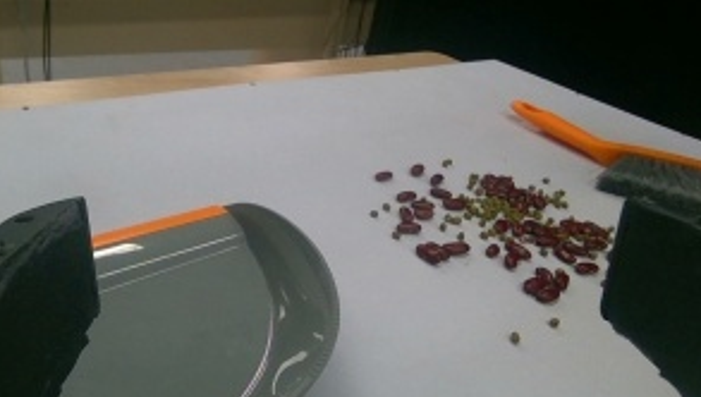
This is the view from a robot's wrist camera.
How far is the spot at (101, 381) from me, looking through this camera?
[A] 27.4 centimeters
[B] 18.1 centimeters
B
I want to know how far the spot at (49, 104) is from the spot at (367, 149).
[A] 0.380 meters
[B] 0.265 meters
B
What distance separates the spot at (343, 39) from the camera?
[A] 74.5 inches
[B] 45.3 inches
A
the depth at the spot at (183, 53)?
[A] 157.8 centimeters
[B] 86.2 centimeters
A
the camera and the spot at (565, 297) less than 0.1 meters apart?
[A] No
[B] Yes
A
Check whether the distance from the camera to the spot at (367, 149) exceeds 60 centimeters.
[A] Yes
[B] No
B
